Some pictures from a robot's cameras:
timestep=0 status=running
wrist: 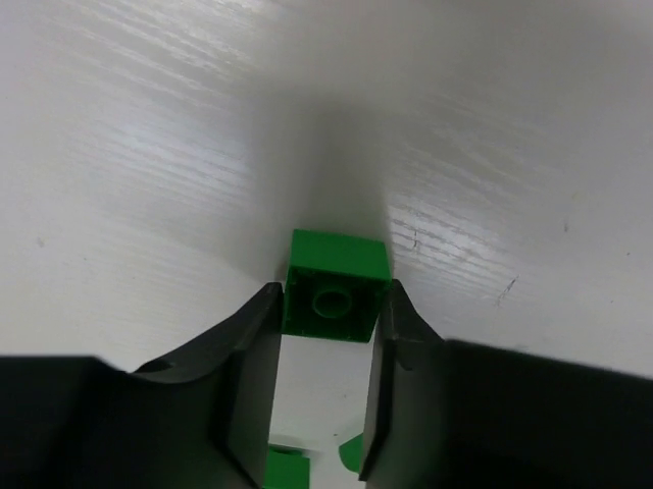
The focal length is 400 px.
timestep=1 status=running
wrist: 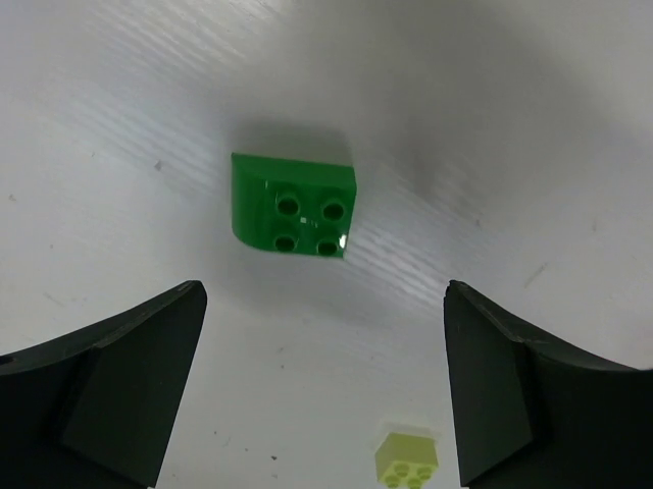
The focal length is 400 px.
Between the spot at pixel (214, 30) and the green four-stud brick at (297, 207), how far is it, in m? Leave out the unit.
0.064
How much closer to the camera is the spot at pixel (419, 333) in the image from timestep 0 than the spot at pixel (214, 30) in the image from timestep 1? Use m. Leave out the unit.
0.035
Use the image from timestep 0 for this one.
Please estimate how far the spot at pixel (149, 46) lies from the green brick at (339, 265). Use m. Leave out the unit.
0.080
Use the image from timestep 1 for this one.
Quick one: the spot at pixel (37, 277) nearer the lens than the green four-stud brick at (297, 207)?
nope
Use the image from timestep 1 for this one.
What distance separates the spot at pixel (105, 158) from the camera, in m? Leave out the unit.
0.154
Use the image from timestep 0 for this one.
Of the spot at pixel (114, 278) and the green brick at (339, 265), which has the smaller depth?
green brick at (339, 265)
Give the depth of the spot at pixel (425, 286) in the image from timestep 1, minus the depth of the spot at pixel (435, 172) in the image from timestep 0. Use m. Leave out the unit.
0.068
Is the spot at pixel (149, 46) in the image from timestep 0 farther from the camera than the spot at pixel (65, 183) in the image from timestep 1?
nope
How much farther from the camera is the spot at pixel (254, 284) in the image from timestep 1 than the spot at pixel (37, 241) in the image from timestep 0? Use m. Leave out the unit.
0.051
